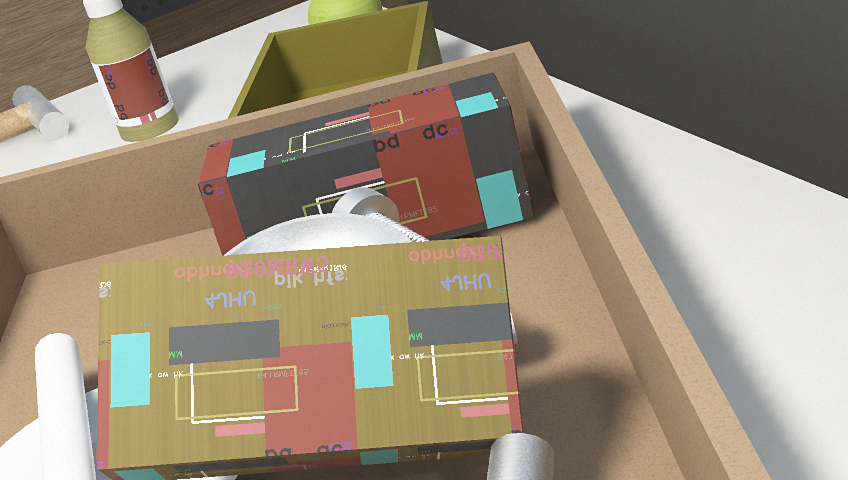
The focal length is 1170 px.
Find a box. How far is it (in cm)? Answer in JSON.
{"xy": [304, 359], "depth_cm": 49.6}
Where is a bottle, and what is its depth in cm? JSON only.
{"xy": [128, 72], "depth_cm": 99.4}
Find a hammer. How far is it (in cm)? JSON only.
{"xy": [32, 116], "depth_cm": 108.3}
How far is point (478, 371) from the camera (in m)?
0.495
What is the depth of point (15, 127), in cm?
109.3
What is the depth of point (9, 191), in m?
0.809
